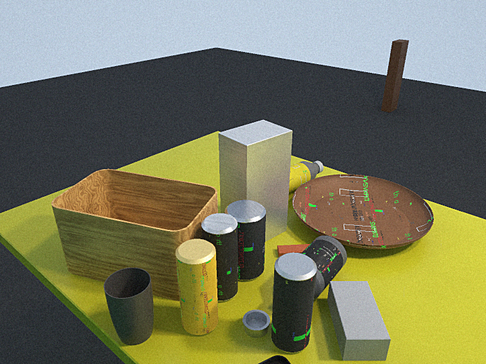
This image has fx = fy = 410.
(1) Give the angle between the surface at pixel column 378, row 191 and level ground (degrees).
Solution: 31
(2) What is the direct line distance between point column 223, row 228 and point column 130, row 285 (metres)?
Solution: 0.16
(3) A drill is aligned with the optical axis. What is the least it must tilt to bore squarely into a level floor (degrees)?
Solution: 62
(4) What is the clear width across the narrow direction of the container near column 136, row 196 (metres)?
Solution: 0.14
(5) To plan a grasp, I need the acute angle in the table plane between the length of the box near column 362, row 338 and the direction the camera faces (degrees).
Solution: 0
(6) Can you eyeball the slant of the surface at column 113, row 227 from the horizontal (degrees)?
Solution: 90
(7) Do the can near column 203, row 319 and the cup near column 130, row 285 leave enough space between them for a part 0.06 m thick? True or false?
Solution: False.
